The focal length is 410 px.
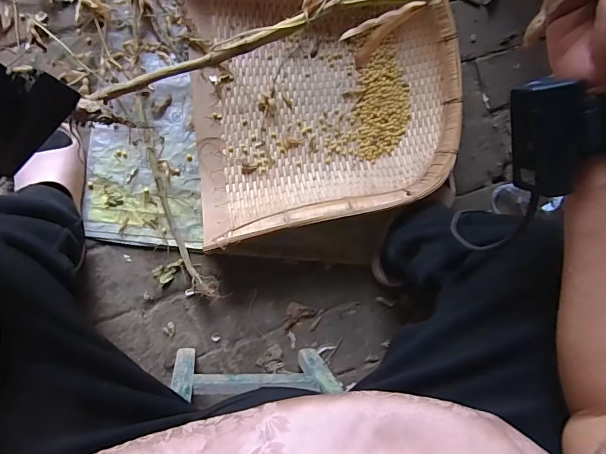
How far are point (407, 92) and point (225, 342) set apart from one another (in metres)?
0.547

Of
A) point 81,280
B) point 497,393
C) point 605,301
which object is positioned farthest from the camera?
point 81,280

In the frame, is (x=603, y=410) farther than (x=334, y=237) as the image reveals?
No

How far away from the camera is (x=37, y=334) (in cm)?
27.3

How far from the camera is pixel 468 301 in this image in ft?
1.263

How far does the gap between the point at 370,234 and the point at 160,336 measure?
405 mm

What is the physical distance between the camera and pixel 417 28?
711 mm

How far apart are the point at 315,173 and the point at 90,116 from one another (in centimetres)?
42.8

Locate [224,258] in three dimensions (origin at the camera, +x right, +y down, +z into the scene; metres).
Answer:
(-0.137, 0.053, 0.697)

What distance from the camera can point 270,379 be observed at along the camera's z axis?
0.611 metres

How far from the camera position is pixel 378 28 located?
0.280 metres

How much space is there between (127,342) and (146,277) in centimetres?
10.9

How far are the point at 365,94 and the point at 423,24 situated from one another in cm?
14.7

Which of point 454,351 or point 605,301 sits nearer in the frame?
point 605,301

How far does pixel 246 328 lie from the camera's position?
2.377ft

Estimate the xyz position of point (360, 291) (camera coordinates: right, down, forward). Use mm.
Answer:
(102, 116, 765)

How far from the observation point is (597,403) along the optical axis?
10.98 inches

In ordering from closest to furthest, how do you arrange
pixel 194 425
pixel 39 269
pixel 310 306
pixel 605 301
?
pixel 194 425 < pixel 605 301 < pixel 39 269 < pixel 310 306

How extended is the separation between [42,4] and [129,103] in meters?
0.215

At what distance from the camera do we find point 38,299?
286 millimetres

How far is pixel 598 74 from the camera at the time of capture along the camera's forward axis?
0.816 feet

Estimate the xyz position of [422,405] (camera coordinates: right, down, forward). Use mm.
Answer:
(63, 96, 234)

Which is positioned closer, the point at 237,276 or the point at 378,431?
the point at 378,431
